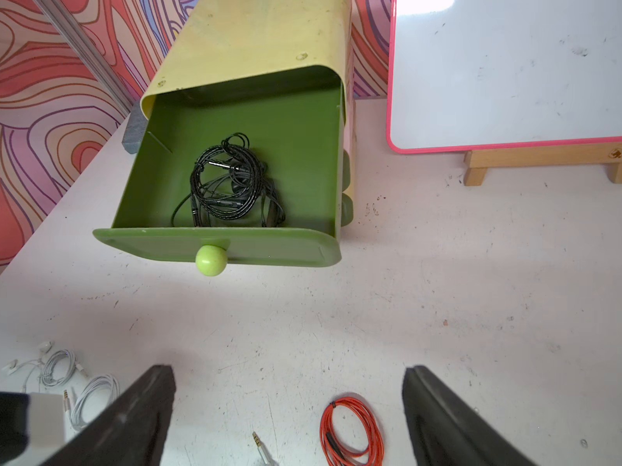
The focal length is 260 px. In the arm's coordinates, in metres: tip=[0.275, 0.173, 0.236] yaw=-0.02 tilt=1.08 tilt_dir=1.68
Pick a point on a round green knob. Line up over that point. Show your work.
Round green knob: at (210, 254)
Spot straight below the gripper: (341, 410)
Error right in the image: about -0.076 m
Error up in the image: about 0.085 m
Image right, in the arm's axes = (cos(yaw), sin(yaw)) = (cos(-0.02), sin(-0.02)) = (1.000, -0.020)
Image up, in the arm's axes = (-sin(yaw), cos(yaw)) = (0.020, 1.000)
Move = error right * image right + error up * image up = -0.076 * (1.000, -0.020) + 0.085 * (0.020, 1.000) = (-0.074, 0.087) m
Goal = tip + move = (0.275, 0.173) + (-0.074, 0.087) = (0.201, 0.260) m
Distance to move = sqrt((-0.074)^2 + 0.087^2) = 0.114 m
Lined up before the move (within 0.02 m)? 0.114 >= 0.02, so no
